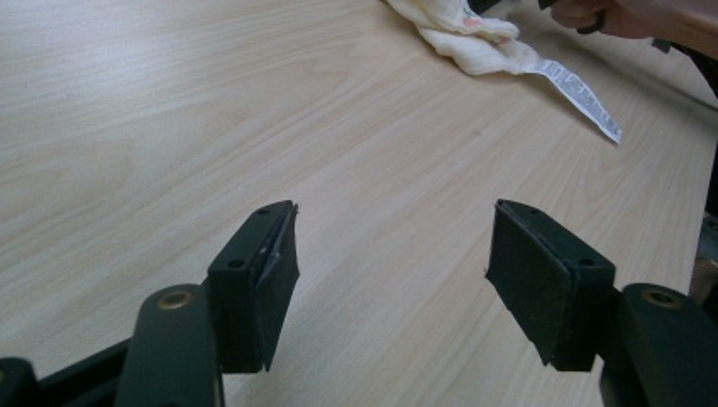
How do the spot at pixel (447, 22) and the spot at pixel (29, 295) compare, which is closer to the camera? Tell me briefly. That's the spot at pixel (29, 295).
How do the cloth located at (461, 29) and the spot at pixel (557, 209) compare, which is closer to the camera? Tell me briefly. That's the spot at pixel (557, 209).
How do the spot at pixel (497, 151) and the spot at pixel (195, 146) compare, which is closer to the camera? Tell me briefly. That's the spot at pixel (195, 146).
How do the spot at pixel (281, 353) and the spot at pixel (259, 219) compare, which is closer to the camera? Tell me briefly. That's the spot at pixel (259, 219).
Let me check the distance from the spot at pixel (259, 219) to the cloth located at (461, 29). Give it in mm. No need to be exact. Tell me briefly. Estimated: 262 mm.
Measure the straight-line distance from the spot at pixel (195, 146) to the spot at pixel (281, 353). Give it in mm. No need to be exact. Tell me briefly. Best guess: 107 mm.
